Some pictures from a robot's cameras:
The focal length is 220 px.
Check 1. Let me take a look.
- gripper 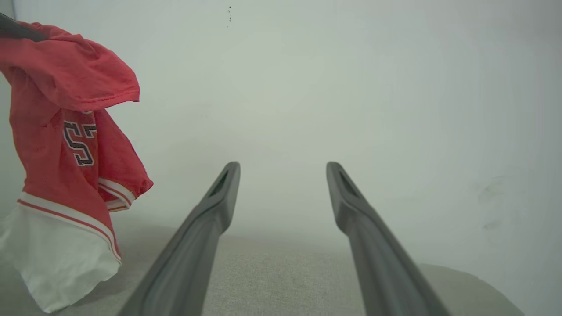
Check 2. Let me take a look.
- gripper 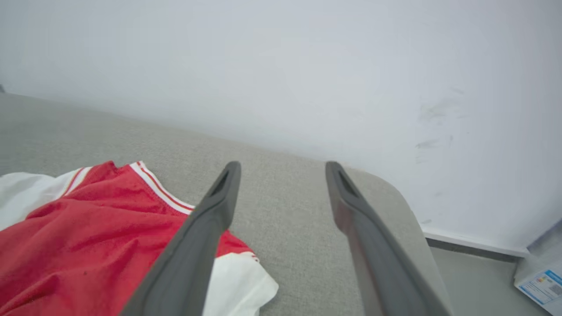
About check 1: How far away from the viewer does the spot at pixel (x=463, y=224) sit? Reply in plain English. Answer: I'd estimate 20.2 inches.
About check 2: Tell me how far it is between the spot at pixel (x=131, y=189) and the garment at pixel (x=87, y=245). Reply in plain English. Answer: I'd say 3.4 inches.
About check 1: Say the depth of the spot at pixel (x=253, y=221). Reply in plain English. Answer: About 24.6 inches.
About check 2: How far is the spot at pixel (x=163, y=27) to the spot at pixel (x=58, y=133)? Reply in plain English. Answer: The distance is about 12.8 inches.
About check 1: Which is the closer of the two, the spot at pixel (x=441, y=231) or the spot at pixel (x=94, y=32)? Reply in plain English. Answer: That's the spot at pixel (x=441, y=231).
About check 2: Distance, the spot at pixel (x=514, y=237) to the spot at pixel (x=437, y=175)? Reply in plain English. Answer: Approximately 16.0 inches.
